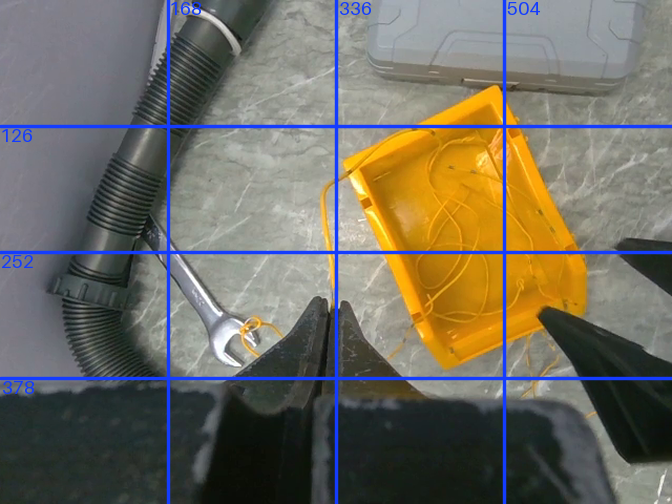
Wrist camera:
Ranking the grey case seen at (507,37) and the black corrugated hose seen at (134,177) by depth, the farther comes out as the black corrugated hose.
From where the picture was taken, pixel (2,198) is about 348 mm away.
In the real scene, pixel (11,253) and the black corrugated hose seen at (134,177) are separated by 111 mm, point to point.
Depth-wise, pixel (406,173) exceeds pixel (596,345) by 190 mm.
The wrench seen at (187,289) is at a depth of 427 mm.
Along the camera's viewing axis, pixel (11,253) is 366 mm out.
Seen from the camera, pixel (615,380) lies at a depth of 195 mm.
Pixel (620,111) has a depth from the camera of 359 mm.
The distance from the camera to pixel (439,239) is 386 mm.
